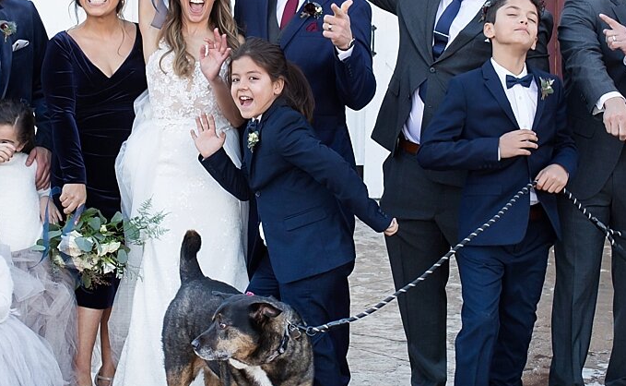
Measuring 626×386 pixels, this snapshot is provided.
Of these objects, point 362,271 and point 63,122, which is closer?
point 63,122

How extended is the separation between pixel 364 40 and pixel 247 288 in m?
0.97

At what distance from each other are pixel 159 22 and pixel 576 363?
1.87 meters

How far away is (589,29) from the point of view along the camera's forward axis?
4.03m

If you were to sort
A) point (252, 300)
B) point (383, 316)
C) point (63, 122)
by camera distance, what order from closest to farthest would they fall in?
point (252, 300) → point (63, 122) → point (383, 316)

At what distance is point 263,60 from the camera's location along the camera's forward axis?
12.3 ft

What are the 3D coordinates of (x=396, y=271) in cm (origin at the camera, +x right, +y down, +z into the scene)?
(30, 28, 428)

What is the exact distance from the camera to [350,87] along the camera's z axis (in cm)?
410

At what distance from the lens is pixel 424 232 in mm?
4217

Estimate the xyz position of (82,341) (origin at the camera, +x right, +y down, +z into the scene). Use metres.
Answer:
(-0.84, 0.53, 4.28)

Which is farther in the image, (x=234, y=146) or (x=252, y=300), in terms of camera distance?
(x=234, y=146)

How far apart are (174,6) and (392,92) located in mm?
839

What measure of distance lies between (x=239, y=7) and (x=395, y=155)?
815 millimetres

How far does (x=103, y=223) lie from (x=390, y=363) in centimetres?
162

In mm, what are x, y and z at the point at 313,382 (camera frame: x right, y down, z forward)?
(-1, 594, 3754)

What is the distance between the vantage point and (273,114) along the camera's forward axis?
3786 millimetres

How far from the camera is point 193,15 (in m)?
4.12

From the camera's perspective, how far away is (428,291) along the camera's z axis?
428 centimetres

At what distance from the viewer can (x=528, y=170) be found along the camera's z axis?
3.86 meters

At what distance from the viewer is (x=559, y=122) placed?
13.0 ft

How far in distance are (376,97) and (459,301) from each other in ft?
12.2

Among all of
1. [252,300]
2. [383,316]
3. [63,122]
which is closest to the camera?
[252,300]
